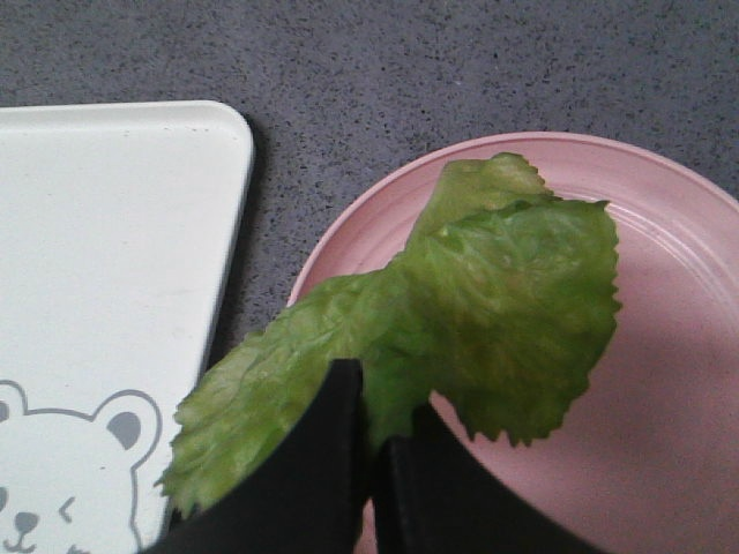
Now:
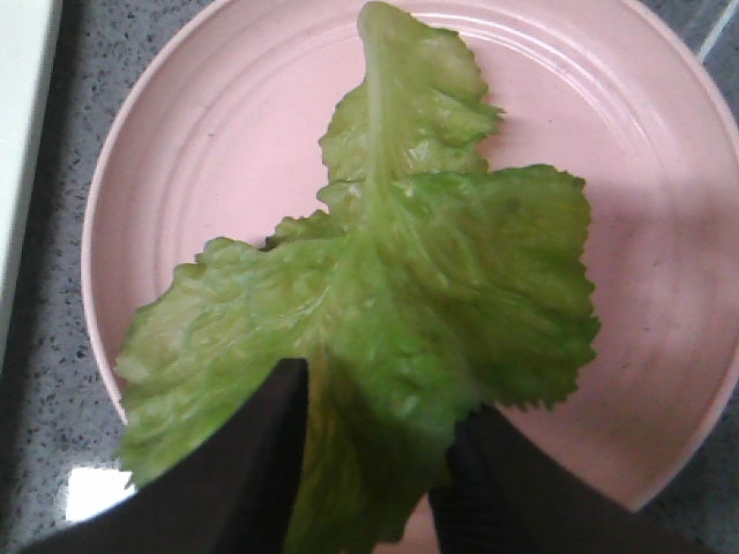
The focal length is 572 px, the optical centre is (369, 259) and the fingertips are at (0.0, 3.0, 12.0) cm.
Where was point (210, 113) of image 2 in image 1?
[361, 268]
